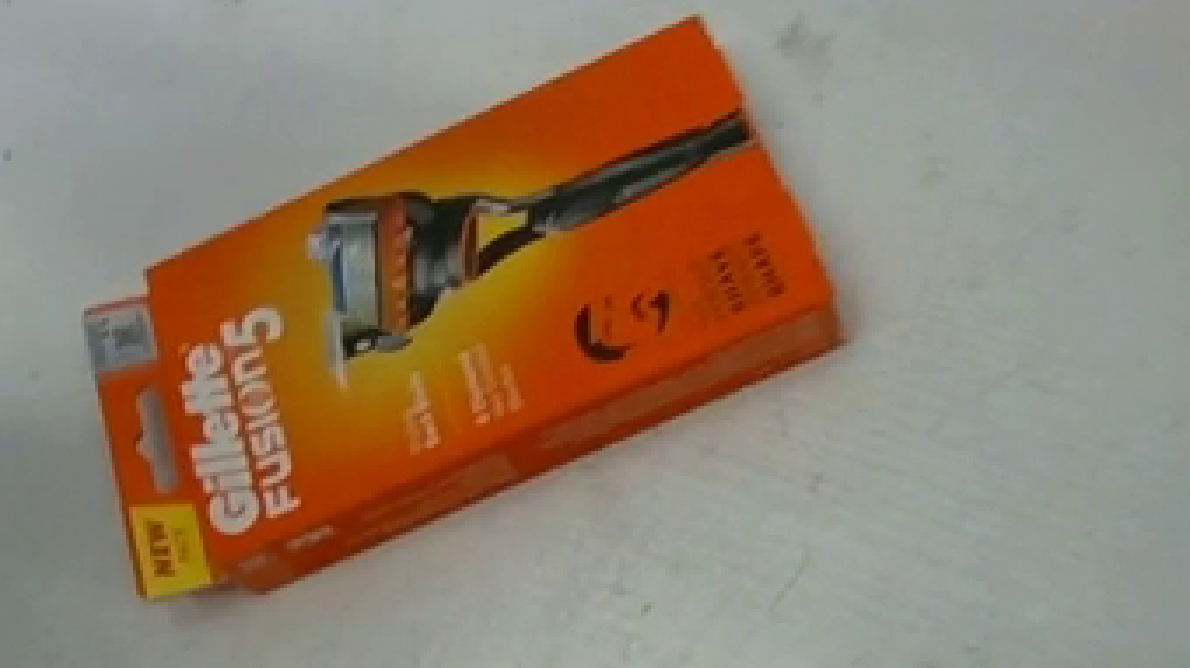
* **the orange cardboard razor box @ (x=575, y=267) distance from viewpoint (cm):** 35.7
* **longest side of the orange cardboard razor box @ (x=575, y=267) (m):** 0.197
